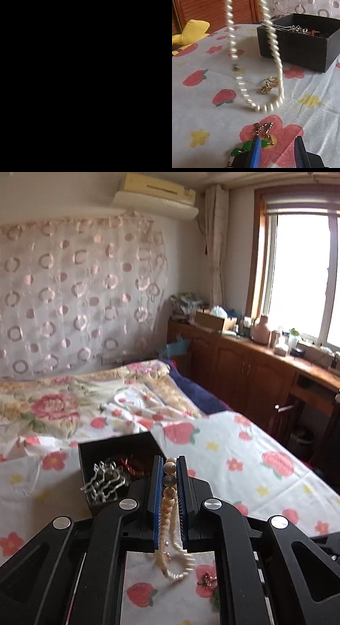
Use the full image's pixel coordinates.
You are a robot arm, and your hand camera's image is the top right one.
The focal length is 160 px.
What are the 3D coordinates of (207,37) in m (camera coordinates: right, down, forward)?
(-0.158, -0.149, 0.483)

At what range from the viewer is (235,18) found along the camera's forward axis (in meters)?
1.205

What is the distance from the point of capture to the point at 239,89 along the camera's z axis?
0.751ft

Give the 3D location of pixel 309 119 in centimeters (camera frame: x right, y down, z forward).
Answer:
(5.8, 3.9, 16.5)

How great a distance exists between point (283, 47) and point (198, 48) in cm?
26.1

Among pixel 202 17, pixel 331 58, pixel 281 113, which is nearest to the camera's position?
pixel 281 113

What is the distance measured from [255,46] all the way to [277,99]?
179 millimetres

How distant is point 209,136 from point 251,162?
4.07 inches

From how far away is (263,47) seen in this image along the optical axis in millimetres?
283

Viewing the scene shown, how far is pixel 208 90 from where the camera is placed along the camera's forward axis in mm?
245

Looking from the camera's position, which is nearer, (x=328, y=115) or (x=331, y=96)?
(x=328, y=115)

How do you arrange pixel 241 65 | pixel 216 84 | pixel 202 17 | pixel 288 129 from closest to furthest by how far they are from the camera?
pixel 288 129 → pixel 216 84 → pixel 241 65 → pixel 202 17

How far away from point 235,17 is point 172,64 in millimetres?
964

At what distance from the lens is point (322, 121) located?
0.159 m

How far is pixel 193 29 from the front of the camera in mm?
696

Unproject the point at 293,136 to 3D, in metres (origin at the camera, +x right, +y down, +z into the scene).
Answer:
(0.038, 0.053, 0.153)

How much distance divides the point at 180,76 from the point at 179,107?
0.102 metres

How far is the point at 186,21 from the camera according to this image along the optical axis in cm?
86.1

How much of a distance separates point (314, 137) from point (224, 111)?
11.4cm

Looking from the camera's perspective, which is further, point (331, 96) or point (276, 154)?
point (331, 96)

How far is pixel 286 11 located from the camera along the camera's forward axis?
212.9 centimetres

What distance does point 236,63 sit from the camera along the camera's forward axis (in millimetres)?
295

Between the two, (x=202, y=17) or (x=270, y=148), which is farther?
(x=202, y=17)
